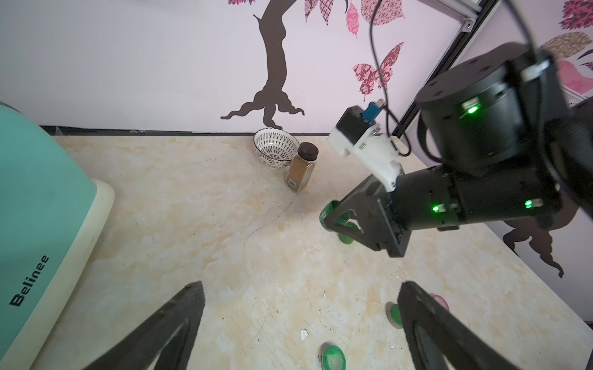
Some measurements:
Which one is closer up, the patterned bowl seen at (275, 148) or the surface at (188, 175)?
the surface at (188, 175)

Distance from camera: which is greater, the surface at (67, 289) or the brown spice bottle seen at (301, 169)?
the brown spice bottle seen at (301, 169)

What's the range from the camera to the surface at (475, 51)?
683 mm

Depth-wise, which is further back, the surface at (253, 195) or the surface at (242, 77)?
the surface at (242, 77)

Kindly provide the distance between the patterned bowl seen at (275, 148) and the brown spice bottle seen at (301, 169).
130 mm

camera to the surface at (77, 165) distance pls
257 mm

